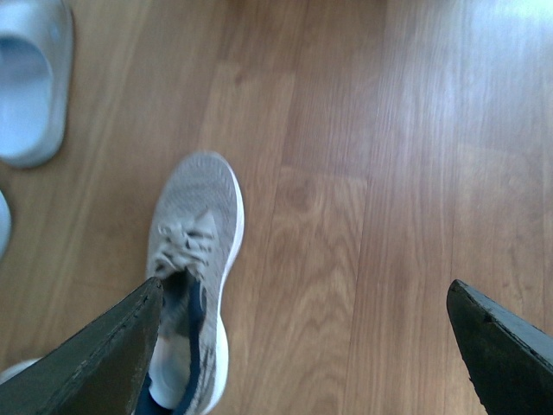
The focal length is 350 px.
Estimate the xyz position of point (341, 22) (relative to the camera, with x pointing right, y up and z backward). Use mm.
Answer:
(86, 250, -451)

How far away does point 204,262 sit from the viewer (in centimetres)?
29.2

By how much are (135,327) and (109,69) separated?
1.431 feet

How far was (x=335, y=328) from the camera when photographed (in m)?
0.369

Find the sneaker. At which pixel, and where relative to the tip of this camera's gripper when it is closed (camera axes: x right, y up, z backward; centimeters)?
[195,243], offset (-7.8, -0.5, -19.7)

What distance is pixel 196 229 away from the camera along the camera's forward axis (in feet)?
1.017

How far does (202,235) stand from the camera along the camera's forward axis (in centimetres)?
30.9

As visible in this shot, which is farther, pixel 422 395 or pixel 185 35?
pixel 185 35

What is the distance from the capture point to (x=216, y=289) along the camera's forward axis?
0.994 feet

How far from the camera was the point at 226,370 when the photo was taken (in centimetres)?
34.5

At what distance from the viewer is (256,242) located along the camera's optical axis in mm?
390

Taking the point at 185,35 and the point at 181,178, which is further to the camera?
the point at 185,35

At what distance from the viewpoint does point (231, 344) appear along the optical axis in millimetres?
362

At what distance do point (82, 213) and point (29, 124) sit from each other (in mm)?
116

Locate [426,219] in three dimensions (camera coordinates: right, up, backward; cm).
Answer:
(17.4, -0.9, -39.9)

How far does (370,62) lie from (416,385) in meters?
0.383

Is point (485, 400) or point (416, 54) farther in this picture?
point (416, 54)

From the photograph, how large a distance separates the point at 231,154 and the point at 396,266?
23.0 centimetres
